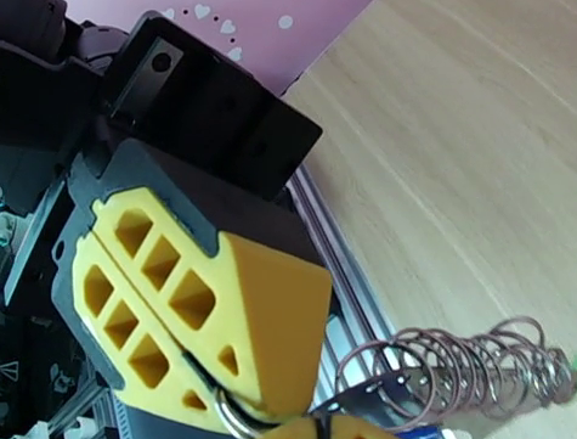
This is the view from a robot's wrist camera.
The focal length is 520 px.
The distance from the camera to the surface at column 323, row 147 is 65.4 cm.
Of the surface at column 128, row 214 and the surface at column 379, row 88, the more remote from the camera is the surface at column 379, row 88.
The estimated distance from the surface at column 180, row 11 to the surface at column 323, row 147 is 29.3 cm.
The surface at column 96, row 218 lies at a distance from the surface at column 566, row 212 of about 40.9 cm.
